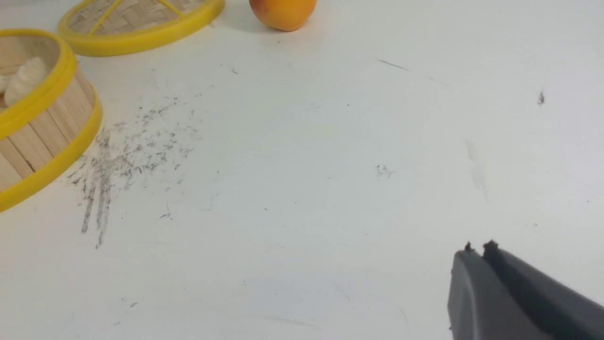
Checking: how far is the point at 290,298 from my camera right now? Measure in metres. Approximately 0.256 metres.
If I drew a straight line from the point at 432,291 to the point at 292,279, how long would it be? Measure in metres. Approximately 0.083 metres.
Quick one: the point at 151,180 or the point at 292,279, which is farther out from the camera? The point at 151,180.
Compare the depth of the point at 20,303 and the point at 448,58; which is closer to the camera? The point at 20,303.
